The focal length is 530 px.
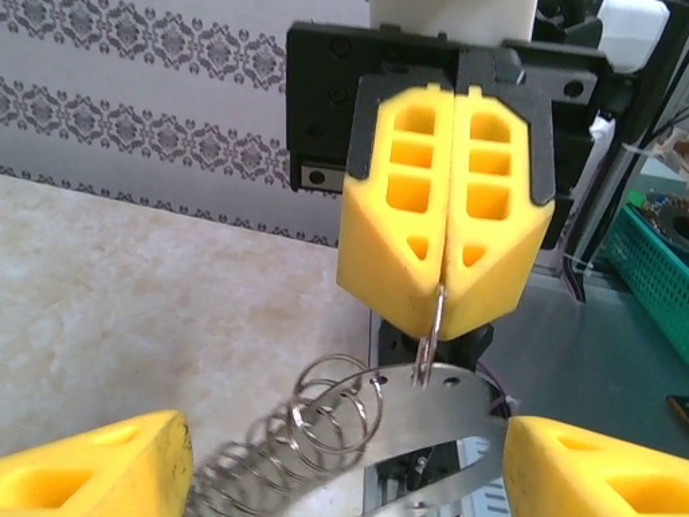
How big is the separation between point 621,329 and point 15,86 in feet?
2.886

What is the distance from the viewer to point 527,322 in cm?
66.5

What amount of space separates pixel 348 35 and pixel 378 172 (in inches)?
2.12

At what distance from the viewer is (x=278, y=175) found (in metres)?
0.745

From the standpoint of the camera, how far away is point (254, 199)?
0.766 metres

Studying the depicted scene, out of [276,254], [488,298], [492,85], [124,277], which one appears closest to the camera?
[488,298]

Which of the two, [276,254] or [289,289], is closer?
[289,289]

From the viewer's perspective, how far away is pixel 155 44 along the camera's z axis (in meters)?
0.667

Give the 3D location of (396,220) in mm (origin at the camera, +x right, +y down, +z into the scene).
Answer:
(12, -9, 120)

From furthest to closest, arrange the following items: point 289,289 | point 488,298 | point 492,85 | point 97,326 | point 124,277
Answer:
point 289,289
point 124,277
point 97,326
point 492,85
point 488,298

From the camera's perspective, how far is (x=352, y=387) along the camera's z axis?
119mm

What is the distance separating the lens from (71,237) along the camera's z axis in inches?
24.16

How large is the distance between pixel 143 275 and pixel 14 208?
0.671 ft

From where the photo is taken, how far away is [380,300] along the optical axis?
0.127 meters

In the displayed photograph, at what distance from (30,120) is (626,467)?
84.4 centimetres

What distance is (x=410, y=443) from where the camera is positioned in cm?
12.5

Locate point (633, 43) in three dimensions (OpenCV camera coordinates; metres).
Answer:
(0.216, -0.161, 0.388)

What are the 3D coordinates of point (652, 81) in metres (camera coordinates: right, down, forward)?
(0.268, -0.155, 0.453)

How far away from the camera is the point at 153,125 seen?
0.722m

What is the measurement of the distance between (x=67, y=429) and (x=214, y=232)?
1.075ft

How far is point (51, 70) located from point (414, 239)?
747 millimetres

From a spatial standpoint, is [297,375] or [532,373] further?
[532,373]

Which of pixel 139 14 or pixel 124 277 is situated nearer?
pixel 124 277
